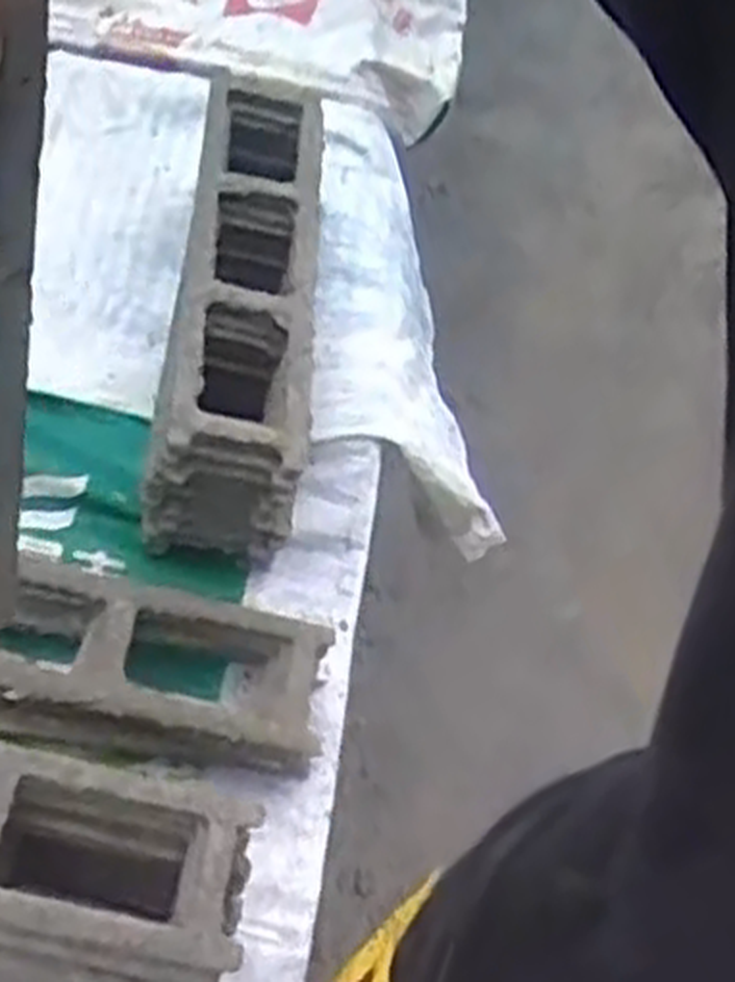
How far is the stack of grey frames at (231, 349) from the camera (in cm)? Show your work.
Edges: (284, 87), (212, 550)
True size ≈ 34.6 cm
Size in the image = √((284 - 212)² + (550 - 87)²) = 469 px
Focal length ≈ 1290 px
Distance from the camera = focal length · true size / size in the image = 1290 · 34.6 / 469 = 95.2 cm
